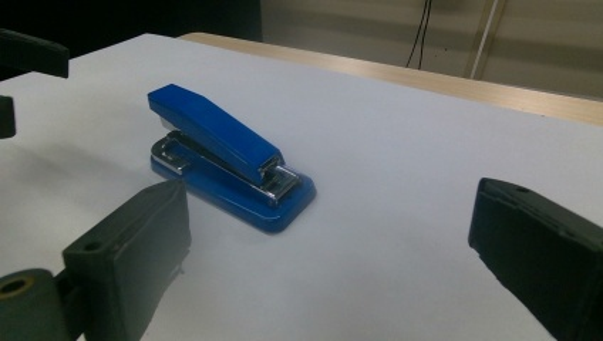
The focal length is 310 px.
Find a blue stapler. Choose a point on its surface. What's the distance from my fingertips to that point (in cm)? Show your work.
Where the fingertips would meet: pixel (325, 188), depth ≈ 11.2 cm
Blue stapler: pixel (212, 152), depth ≈ 21.6 cm
Forward = object depth - fingertip depth = 21.6 - 11.2 = 10.4 cm
Right of the fingertips ≈ -7.1 cm
Down from the fingertips ≈ -1.9 cm
Total distance = √(forward² + right² + down²) = √(10.4² + (-7.1)² + (-1.9)²) = 12.7 cm
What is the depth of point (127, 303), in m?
0.061
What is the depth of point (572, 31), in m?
1.070
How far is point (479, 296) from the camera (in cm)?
15.4
